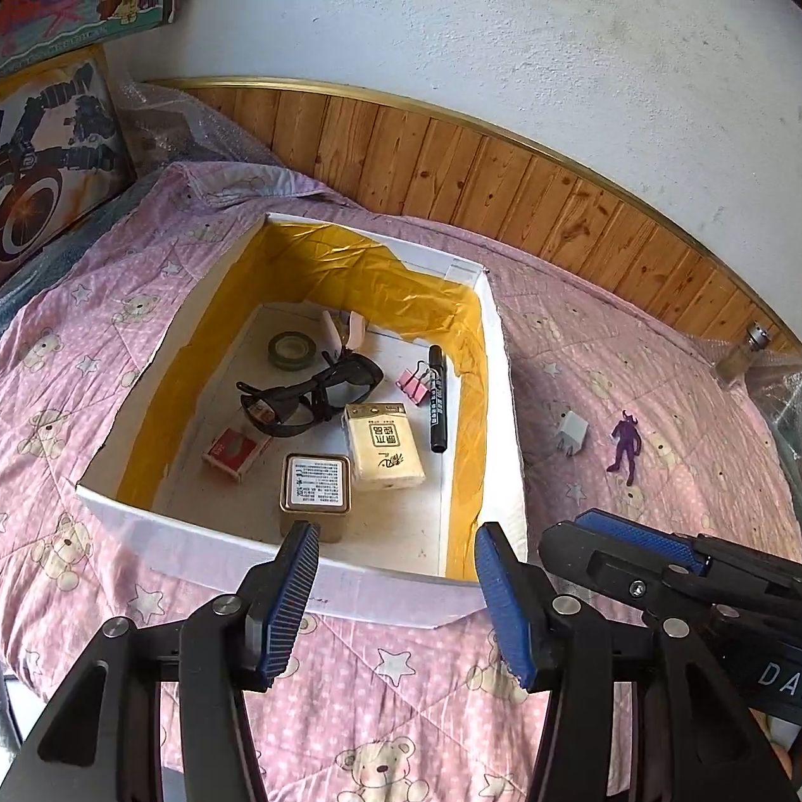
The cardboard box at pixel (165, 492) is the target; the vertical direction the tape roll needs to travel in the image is down.
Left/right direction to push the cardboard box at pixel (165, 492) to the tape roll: right.
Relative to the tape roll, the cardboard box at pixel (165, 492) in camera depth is closer.
